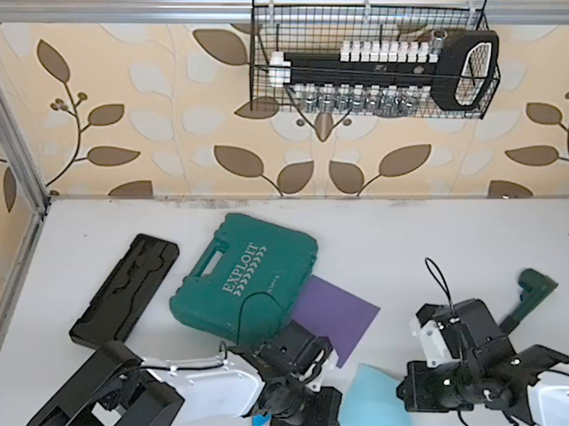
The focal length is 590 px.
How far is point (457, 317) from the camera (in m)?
0.70
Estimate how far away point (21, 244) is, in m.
1.23
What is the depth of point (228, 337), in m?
0.99
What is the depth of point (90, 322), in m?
1.02
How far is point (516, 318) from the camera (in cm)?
102.5
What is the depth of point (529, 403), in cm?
61.5
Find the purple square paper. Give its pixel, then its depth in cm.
(326, 309), 109.5 cm
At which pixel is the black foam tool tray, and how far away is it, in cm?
(114, 313), 103.7 cm
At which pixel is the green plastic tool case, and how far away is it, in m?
(247, 284), 1.029 m
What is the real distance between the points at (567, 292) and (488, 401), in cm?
52.2
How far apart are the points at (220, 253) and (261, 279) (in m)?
0.12
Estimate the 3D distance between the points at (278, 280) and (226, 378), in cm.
40.9
